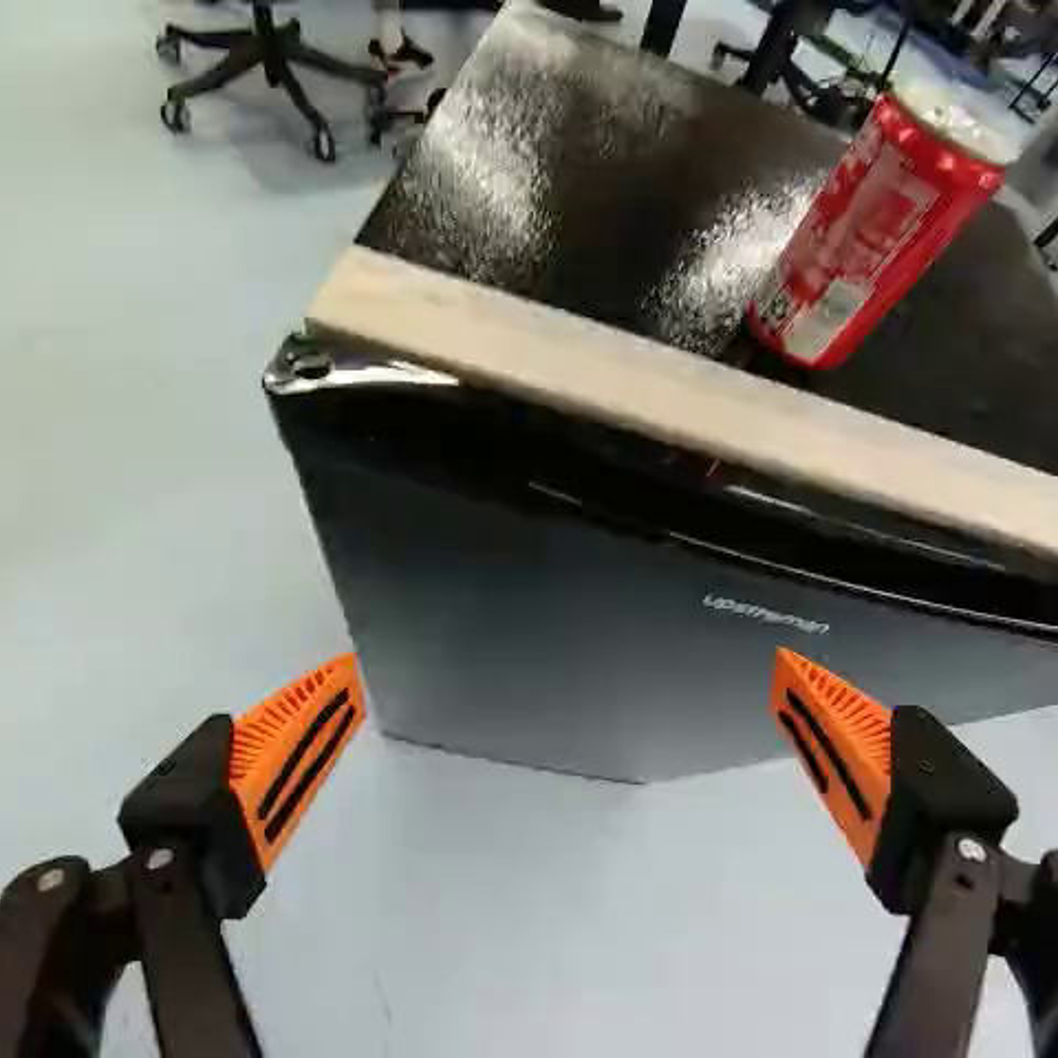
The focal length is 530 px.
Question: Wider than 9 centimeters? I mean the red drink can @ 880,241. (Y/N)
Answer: N

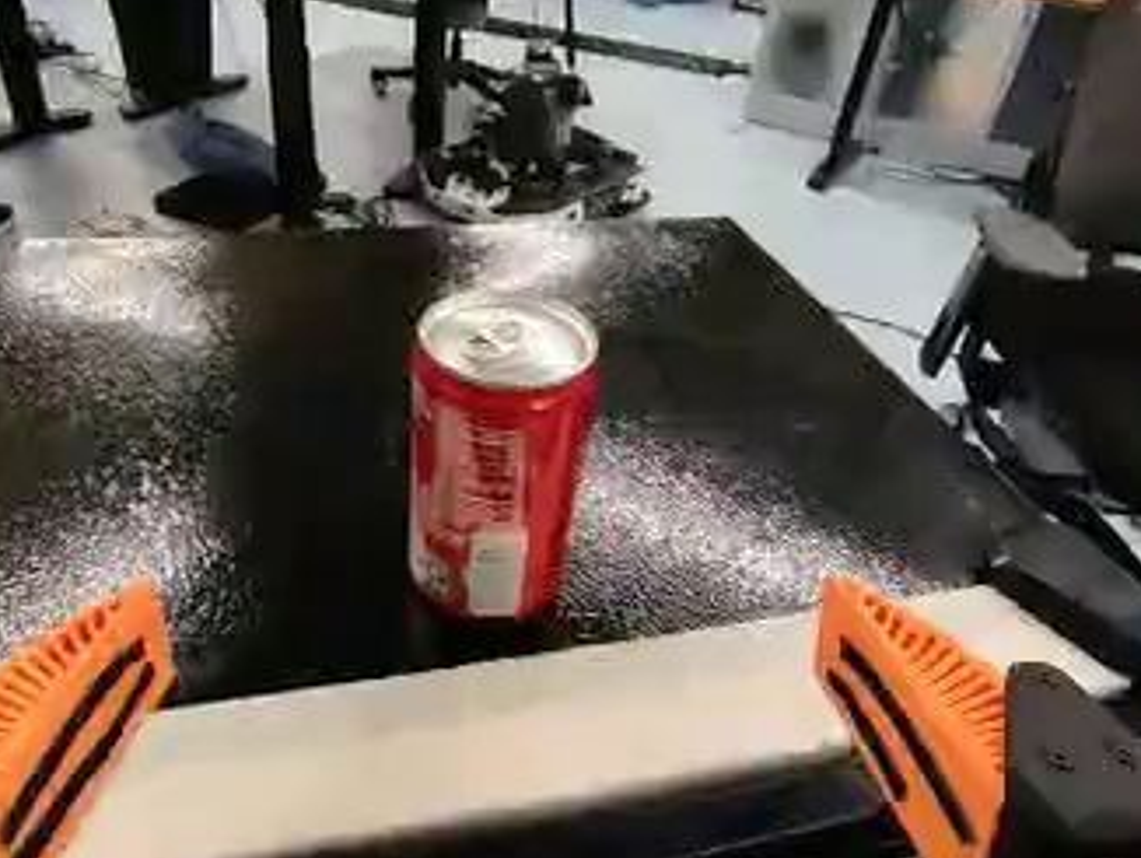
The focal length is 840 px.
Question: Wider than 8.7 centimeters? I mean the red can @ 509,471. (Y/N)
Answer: N

